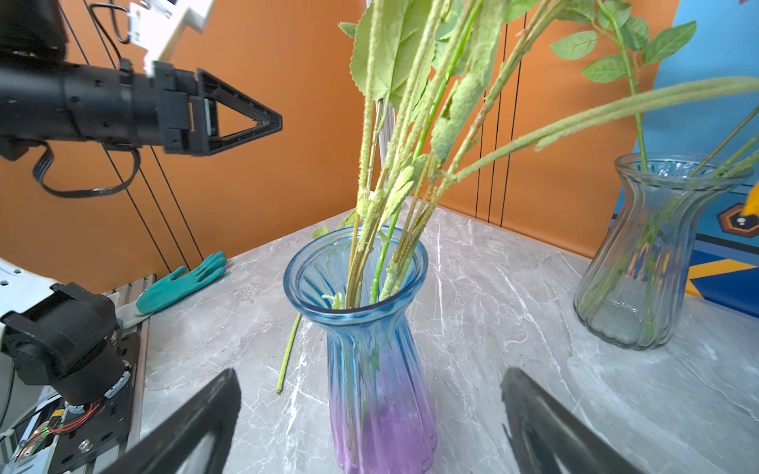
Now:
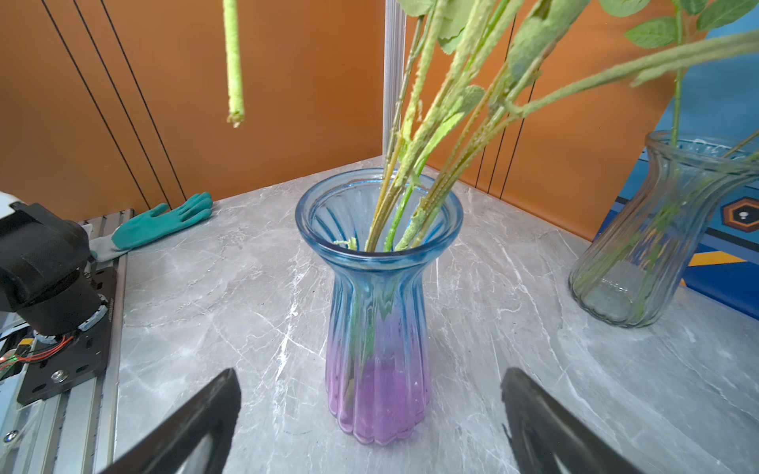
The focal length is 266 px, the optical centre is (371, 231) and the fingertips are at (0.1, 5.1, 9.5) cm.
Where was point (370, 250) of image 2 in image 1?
[347, 306]
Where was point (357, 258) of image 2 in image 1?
[335, 316]
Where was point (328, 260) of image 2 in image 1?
[313, 319]
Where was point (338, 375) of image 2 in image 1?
[339, 428]
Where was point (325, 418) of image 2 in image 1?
[334, 471]
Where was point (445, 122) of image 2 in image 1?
[395, 194]
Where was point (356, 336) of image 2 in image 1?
[351, 388]
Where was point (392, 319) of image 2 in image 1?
[381, 367]
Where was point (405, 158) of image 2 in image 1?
[363, 228]
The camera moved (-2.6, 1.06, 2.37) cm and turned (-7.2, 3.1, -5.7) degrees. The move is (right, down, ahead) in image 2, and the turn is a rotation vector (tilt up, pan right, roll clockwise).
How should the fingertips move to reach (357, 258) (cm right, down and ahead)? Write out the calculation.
Same point in image 1: (335, 316)
Lens distortion: small
Without the rotation = (335, 316) rotated by (7.2, -3.1, 5.7) degrees = (315, 277)
Shift in x = 315 - 357 = -42 px
Pixels from centre = 315 - 371 = -56 px
Depth = (focal length * move right - pixels from centre * move ahead) / shift = (266 * (-2.6) - (-56) * 2.37) / (-42) = (-691.6 - (-132.72)) / (-42) = -558.88 / (-42) = 13.3 cm
Right of the camera = (x - centre x) * depth / focal length = (357 - 371) * 13.3 / 266 = -0.7 cm
Down from the camera = (y - centre y) * depth / focal length = (258 - 231) * 13.3 / 266 = 1.4 cm
Offset = (right, down, depth) - fingertips = (-0.7, 1.4, 13.3) - (0.1, 5.1, 9.5) = (-0.8, -3.7, 3.8) cm
Would the fingertips close on that exact spot? no
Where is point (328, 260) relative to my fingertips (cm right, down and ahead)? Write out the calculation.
Same point in image 1: (313, 319)
Lens distortion: small
Without the rotation = (313, 319) rotated by (7.2, -3.1, 5.7) degrees = (293, 278)
Shift in x = 293 - 328 = -35 px
Pixels from centre = 293 - 371 = -78 px
Depth = (focal length * move right - pixels from centre * move ahead) / shift = (266 * (-2.6) - (-78) * 2.37) / (-35) = (-691.6 - (-184.86)) / (-35) = -506.74 / (-35) = 14.5 cm
Right of the camera = (x - centre x) * depth / focal length = (328 - 371) * 14.5 / 266 = -2.3 cm
Down from the camera = (y - centre y) * depth / focal length = (260 - 231) * 14.5 / 266 = 1.6 cm
Offset = (right, down, depth) - fingertips = (-2.3, 1.6, 14.5) - (0.1, 5.1, 9.5) = (-2.4, -3.5, 5.0) cm
Would the fingertips close on that exact spot? no
